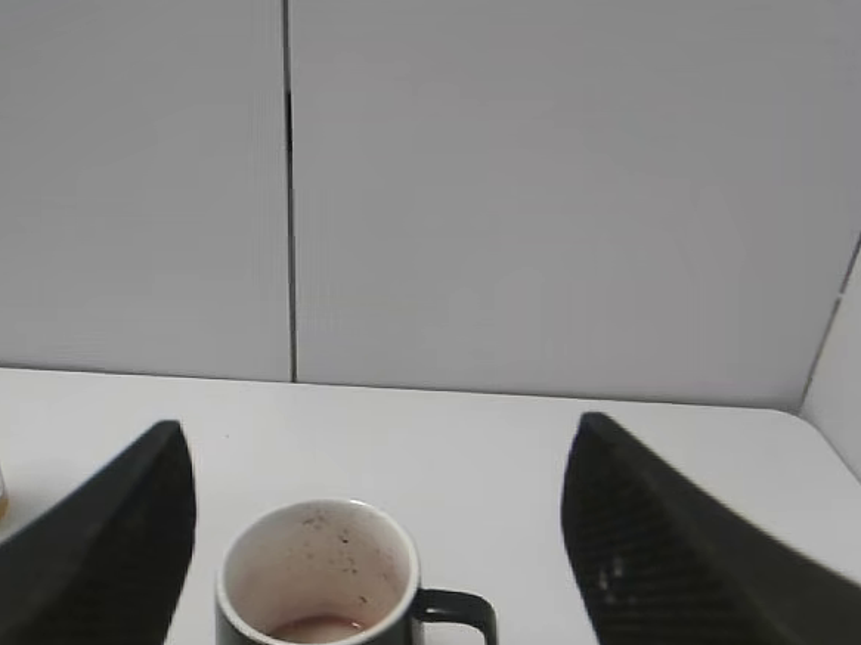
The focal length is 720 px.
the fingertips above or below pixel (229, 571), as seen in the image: above
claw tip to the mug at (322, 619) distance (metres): 0.255
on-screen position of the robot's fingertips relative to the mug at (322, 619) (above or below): above
